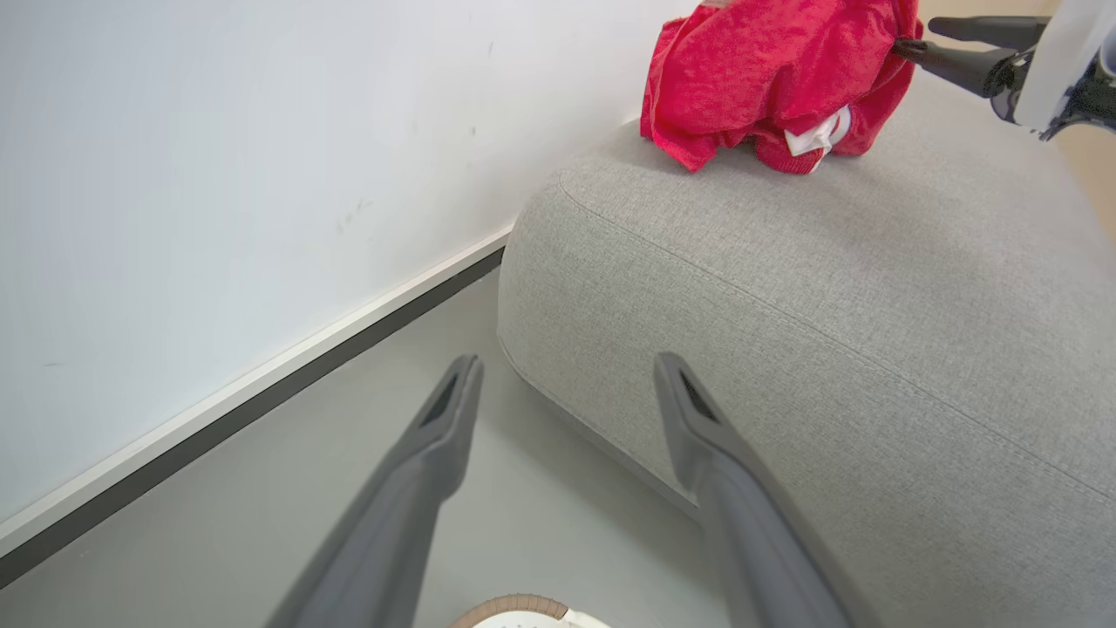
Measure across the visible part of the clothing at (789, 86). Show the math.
True size ~ 21.8 cm
Opposite edges: (646, 86), (908, 86)
Size in pixels = 908 - 646 = 262 px
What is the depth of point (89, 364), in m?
0.357
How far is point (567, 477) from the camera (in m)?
0.541
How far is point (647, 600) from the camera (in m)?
0.455
